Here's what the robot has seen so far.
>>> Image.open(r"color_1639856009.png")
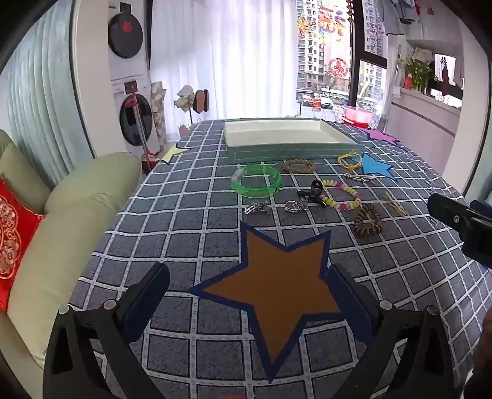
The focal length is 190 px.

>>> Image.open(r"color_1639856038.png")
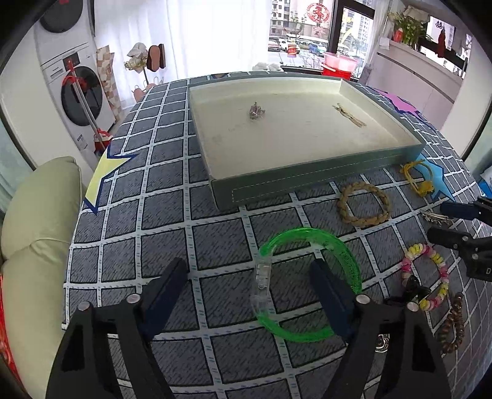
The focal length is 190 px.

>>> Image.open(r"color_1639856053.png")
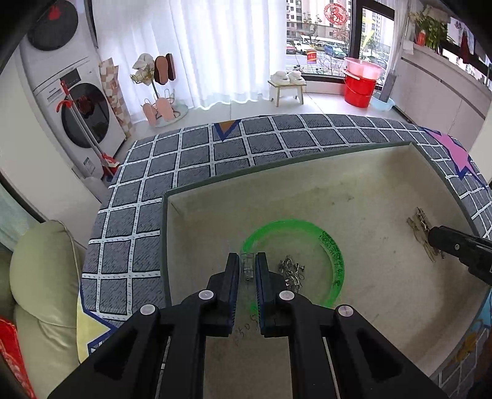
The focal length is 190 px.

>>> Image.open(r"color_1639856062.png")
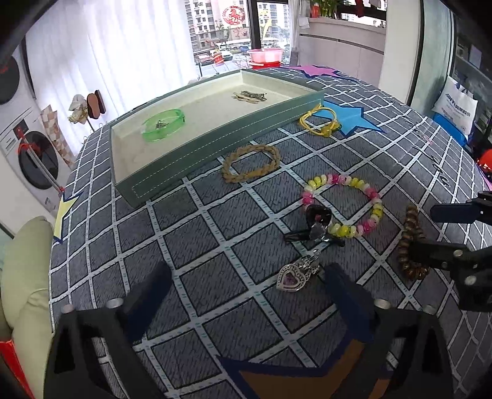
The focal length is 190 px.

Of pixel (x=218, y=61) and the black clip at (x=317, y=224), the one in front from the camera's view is the black clip at (x=317, y=224).
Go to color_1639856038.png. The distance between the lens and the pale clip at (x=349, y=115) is 23.4 centimeters.
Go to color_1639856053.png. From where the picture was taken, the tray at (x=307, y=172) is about 15.9 centimeters away.
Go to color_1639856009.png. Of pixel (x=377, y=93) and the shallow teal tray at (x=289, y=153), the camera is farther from pixel (x=377, y=93).
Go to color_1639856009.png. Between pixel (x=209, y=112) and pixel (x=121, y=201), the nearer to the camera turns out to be pixel (x=121, y=201).
